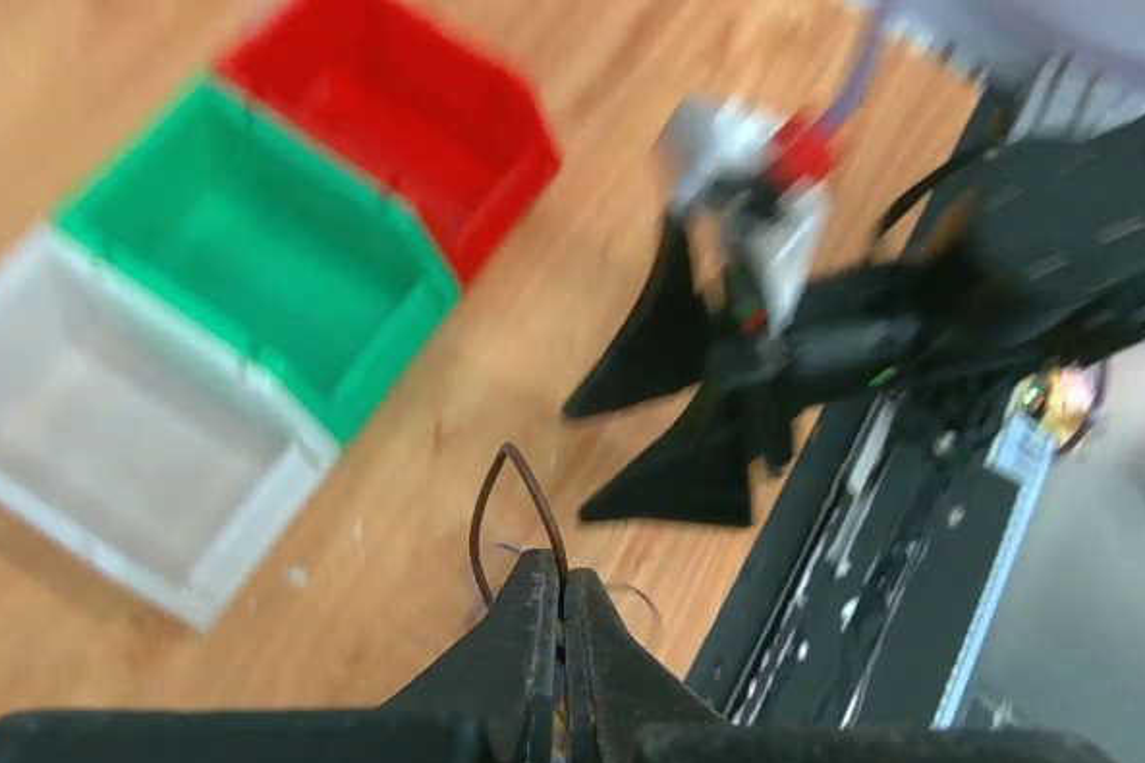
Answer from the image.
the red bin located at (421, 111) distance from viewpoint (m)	0.557
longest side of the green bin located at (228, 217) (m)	0.182
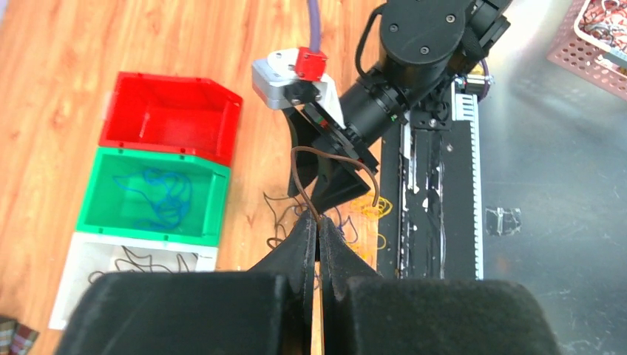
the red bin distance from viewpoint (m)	0.543
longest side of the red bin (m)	0.183
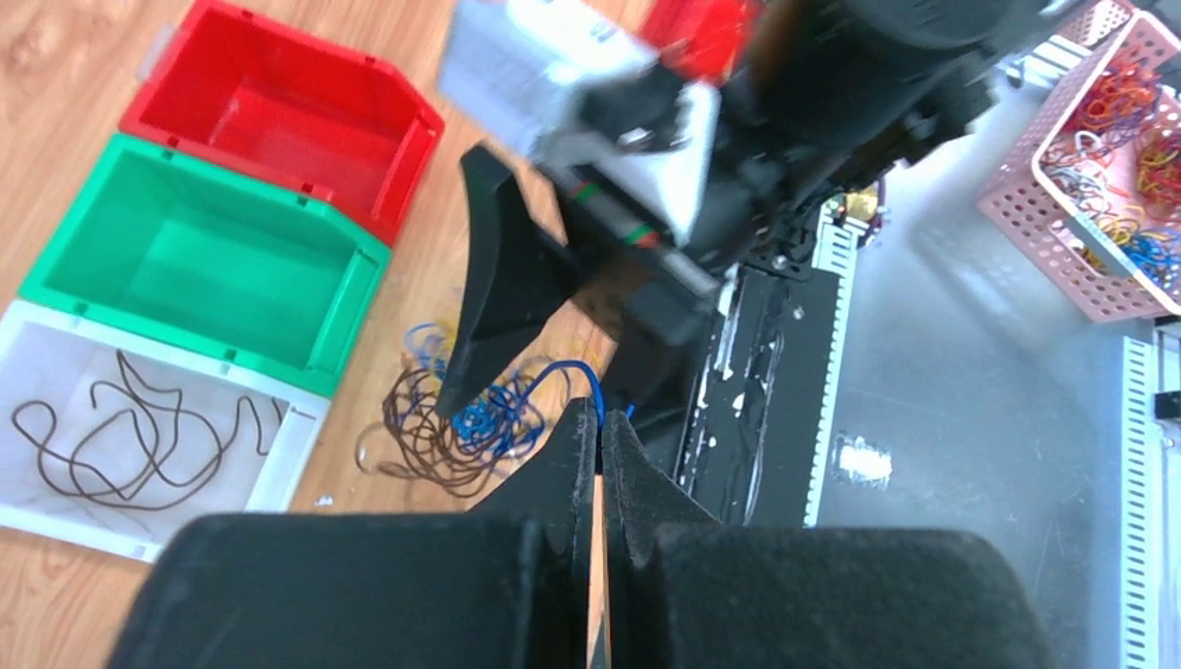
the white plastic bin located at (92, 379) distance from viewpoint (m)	0.418
